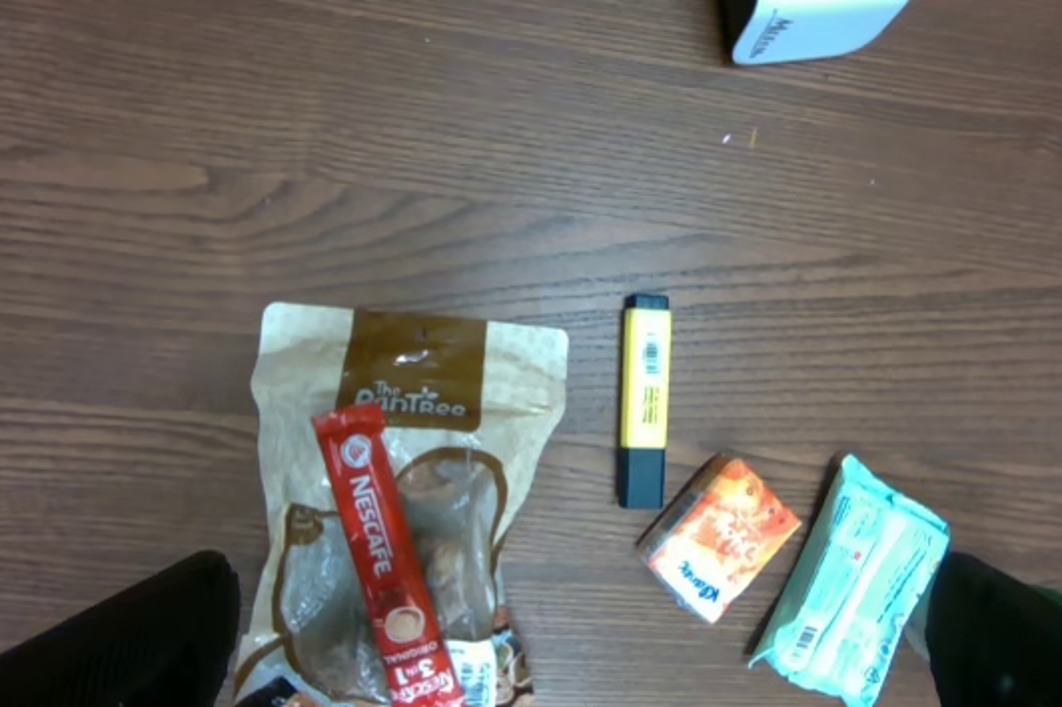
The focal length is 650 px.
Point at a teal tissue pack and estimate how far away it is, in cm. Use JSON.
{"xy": [877, 546], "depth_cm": 36.1}
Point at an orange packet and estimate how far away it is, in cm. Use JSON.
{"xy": [725, 526], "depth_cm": 34.5}
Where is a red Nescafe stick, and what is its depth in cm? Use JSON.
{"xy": [420, 678], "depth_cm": 30.6}
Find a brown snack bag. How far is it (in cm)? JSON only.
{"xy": [460, 376], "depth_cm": 33.3}
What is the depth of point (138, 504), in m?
0.321
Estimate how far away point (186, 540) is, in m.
0.325
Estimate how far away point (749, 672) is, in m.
0.378
